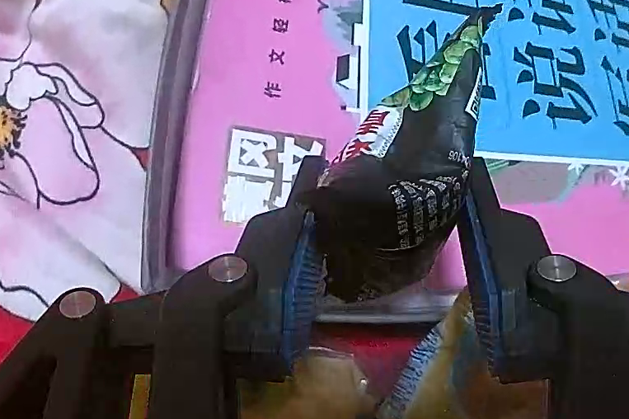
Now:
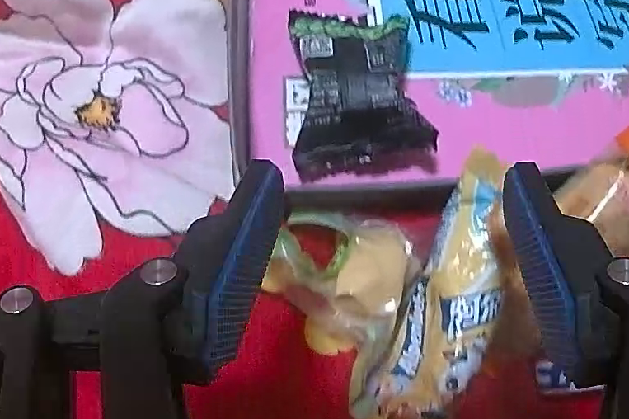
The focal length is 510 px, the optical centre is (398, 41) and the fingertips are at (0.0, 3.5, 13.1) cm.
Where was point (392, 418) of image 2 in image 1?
out of view
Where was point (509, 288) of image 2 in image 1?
out of view
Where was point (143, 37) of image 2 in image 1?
[64, 37]
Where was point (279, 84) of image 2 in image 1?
[223, 133]
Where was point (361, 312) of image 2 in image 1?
out of view
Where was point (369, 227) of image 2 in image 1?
[318, 353]
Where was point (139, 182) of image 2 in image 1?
[26, 244]
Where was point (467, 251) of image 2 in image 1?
[439, 411]
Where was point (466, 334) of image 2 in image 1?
out of view
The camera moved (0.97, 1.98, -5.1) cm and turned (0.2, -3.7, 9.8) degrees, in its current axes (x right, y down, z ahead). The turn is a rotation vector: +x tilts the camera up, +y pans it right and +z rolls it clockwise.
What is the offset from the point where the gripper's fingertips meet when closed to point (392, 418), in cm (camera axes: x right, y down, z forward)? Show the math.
Same point in image 1: out of view, so can't triangulate
Depth by eye ≈ 11.4 cm
Right of the camera ≈ -0.1 cm
Down from the camera ≈ 10.5 cm
From the fingertips = (right, down, depth) - fingertips = (-0.1, 10.5, 11.4) - (0.0, 3.5, 13.1) = (-0.1, 7.0, -1.7) cm
Between the fingers? no
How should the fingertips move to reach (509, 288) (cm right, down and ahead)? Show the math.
Same point in image 1: out of view, so can't triangulate
Depth by eye ≈ 14.9 cm
Right of the camera ≈ 3.6 cm
Down from the camera ≈ 8.0 cm
From the fingertips = (right, down, depth) - fingertips = (3.6, 8.0, 14.9) - (0.0, 3.5, 13.1) = (3.6, 4.5, 1.8) cm
Between the fingers? no
